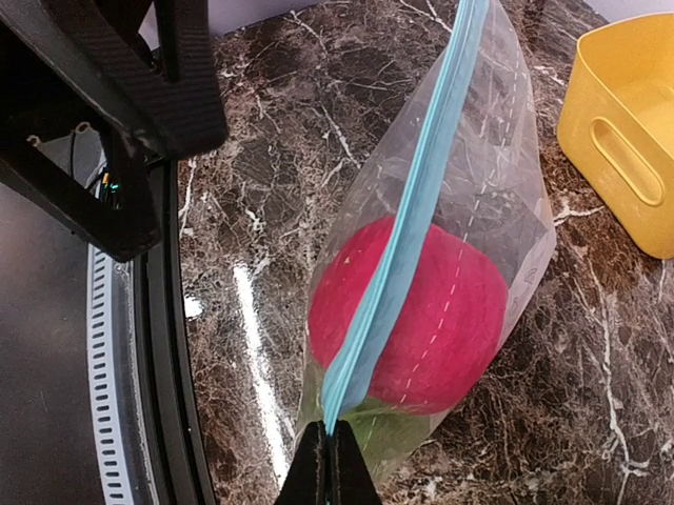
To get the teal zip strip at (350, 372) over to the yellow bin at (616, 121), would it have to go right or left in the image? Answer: right
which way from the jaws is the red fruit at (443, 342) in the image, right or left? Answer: right
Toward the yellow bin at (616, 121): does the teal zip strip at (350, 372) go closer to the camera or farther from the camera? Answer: farther
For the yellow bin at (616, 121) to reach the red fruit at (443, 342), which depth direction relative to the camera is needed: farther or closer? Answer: closer
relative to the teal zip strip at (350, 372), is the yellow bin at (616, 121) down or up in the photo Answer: up
